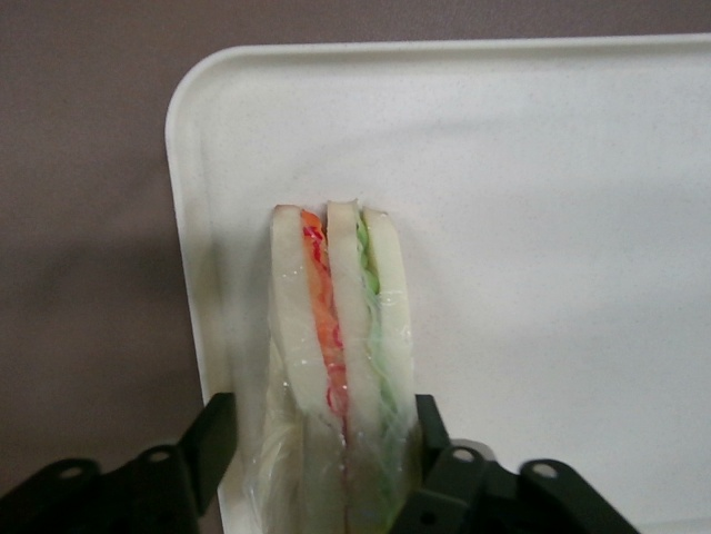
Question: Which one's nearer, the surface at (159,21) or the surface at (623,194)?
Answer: the surface at (159,21)

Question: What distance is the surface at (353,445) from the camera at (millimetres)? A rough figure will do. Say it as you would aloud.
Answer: one hundred thirty-three millimetres

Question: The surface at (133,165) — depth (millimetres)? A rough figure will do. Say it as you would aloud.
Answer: one hundred seventy-nine millimetres

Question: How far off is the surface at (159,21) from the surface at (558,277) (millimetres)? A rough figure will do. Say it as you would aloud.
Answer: two hundred three millimetres

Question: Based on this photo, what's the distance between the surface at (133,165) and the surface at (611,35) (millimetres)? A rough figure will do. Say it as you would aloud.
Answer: two hundred nine millimetres

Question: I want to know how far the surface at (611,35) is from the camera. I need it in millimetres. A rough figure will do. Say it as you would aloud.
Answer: one hundred eighty-two millimetres

